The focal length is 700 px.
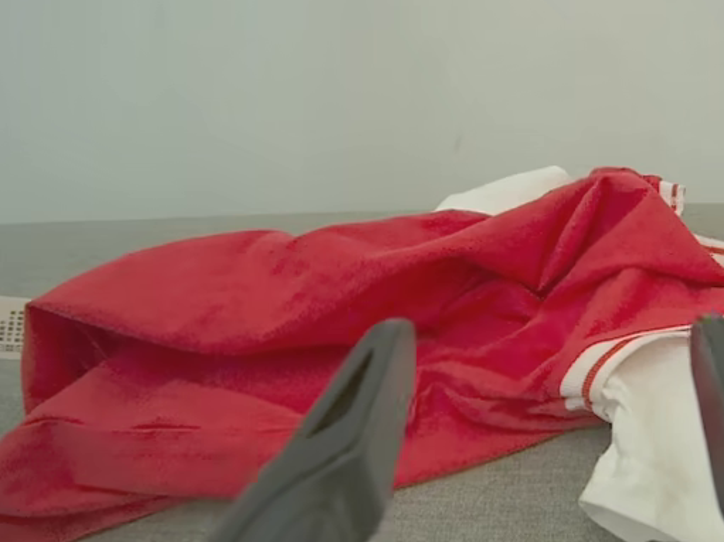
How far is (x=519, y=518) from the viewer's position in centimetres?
23.4

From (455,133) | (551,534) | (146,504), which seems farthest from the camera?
(455,133)

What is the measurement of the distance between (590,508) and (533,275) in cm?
13.1

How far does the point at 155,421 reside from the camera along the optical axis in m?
0.270

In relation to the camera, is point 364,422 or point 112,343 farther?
point 112,343

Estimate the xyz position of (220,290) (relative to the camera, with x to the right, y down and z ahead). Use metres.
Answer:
(-0.052, 0.008, 0.300)

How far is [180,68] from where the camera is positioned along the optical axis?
29.54 inches

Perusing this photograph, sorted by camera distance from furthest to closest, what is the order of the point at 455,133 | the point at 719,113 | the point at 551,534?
the point at 455,133 → the point at 719,113 → the point at 551,534

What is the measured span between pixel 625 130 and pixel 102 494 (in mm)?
532

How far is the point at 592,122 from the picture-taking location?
0.638m

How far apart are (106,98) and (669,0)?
54.7 cm

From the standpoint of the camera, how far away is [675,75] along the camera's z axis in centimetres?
59.7

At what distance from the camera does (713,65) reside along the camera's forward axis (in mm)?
583

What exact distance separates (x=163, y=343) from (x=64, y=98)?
58.6 centimetres

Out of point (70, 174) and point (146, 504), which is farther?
point (70, 174)

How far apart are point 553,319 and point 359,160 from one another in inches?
18.21

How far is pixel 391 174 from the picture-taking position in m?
0.725

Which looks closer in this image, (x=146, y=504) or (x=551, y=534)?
(x=551, y=534)

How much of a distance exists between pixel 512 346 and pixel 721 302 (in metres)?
0.088

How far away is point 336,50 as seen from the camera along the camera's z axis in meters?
0.693

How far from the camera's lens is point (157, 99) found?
77.0 centimetres

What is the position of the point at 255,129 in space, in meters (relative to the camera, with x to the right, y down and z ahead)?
(-0.097, -0.138, 0.751)

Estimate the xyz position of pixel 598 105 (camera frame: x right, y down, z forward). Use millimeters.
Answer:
(216, -158, 630)
